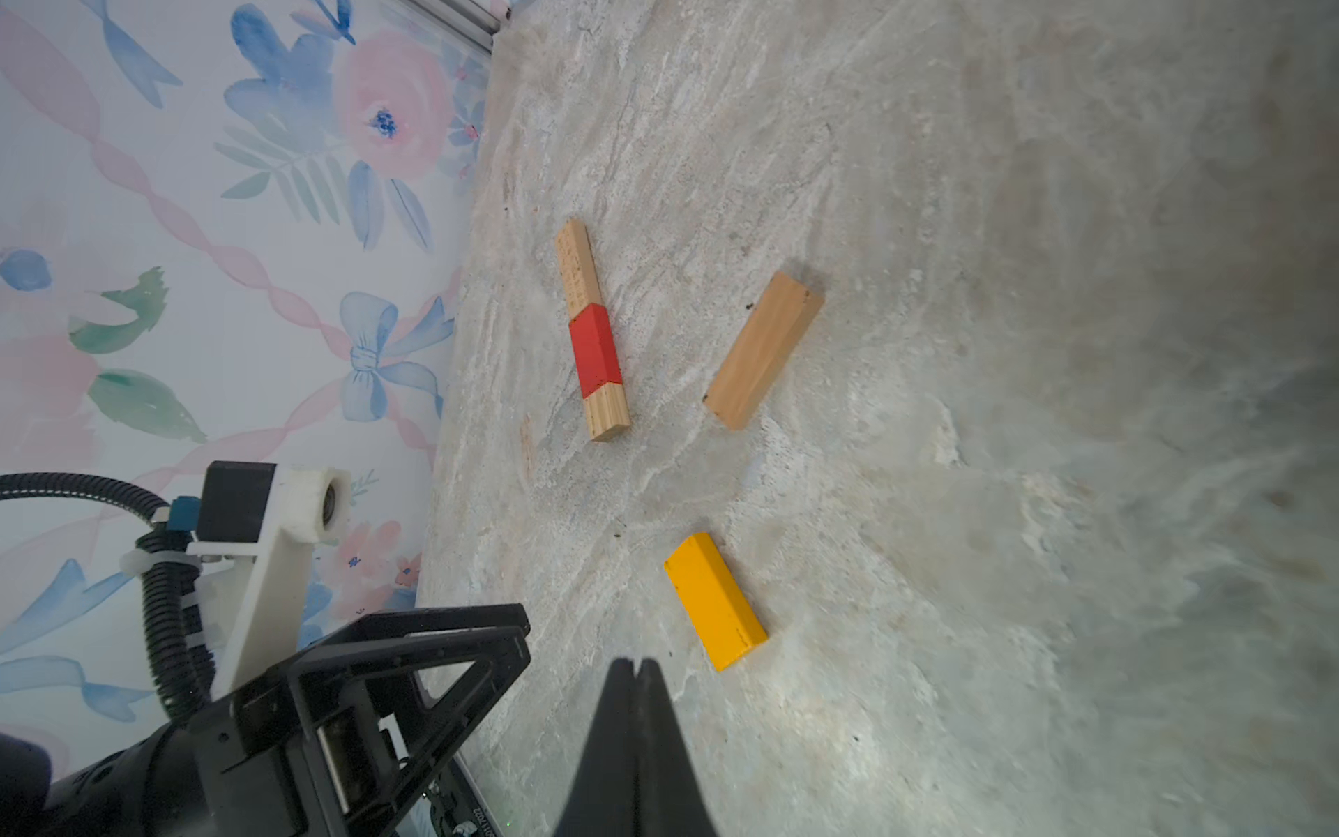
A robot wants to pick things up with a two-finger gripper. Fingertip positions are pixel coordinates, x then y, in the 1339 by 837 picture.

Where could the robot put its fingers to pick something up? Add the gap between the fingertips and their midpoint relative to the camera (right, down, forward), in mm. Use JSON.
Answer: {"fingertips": [[679, 531], [766, 676]], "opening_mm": 86, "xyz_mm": [44, 94, 264]}

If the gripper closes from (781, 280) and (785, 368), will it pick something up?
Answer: No

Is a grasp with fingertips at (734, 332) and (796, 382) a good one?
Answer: Yes

